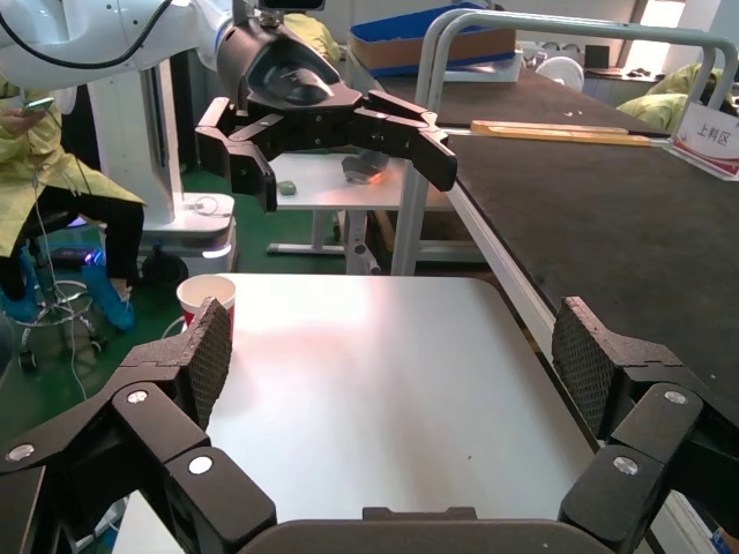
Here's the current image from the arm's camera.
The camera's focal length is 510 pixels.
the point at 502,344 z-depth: 85.7 cm
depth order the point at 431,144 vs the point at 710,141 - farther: The point at 710,141
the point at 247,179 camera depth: 26.9 cm
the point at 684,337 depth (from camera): 52.4 cm
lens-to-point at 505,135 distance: 114.0 cm
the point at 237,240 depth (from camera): 291.8 cm
